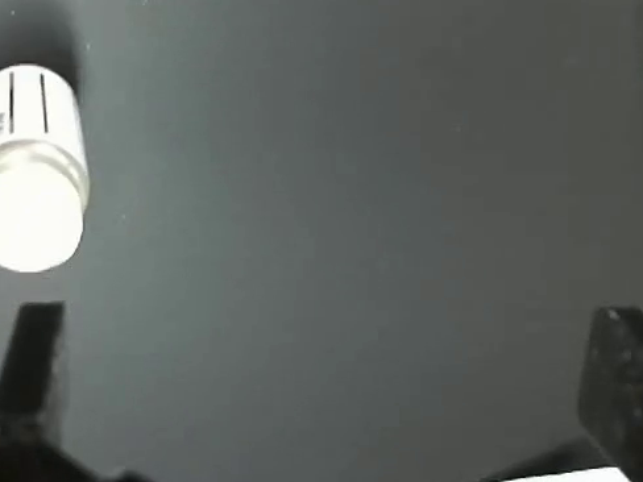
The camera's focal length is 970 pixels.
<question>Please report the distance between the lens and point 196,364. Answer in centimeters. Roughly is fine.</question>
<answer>57 centimeters.</answer>
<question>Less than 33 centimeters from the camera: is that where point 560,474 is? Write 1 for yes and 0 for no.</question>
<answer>0</answer>
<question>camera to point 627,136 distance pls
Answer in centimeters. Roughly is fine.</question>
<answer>56 centimeters.</answer>
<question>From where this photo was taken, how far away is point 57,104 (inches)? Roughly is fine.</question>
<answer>16 inches.</answer>
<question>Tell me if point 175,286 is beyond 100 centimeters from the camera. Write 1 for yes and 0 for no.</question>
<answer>0</answer>
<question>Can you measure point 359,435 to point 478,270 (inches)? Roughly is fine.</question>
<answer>5 inches.</answer>
